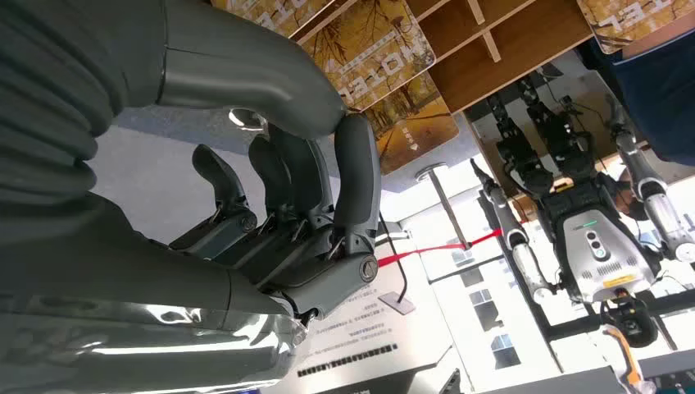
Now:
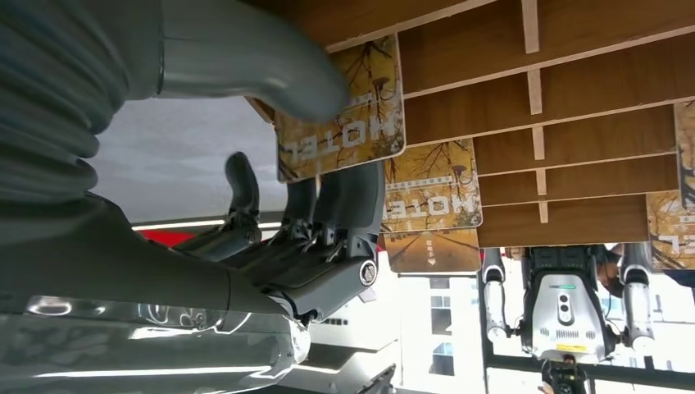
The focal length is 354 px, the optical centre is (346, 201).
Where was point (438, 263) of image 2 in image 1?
[420, 146]
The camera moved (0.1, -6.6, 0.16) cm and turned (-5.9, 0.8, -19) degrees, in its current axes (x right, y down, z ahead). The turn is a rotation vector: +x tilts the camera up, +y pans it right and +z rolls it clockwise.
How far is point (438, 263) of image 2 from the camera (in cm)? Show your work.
Match in image 1: (420, 146)
Lens distortion: small
With the camera's turn undone = (420, 146) rotated by (5.9, -0.8, 19) degrees = (436, 136)
Shift in y = 136 − 263 = -127 px
Pixels from centre = 136 − 201 = -65 px
Depth = (focal length × move down − pixels from centre × move ahead) ÷ shift = (354 × (-6.6) − (-65) × 0.16) ÷ (-127) = (-2336.4 − (-10.4)) ÷ (-127) = -2326 ÷ (-127) = 18.3 cm
